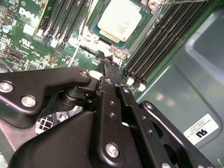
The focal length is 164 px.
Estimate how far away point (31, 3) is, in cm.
19.6
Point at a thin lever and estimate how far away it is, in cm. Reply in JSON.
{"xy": [195, 0], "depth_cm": 14.0}
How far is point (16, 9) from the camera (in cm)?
20.0
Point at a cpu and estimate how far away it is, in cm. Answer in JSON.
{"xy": [121, 19], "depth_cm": 19.4}
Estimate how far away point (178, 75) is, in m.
0.201
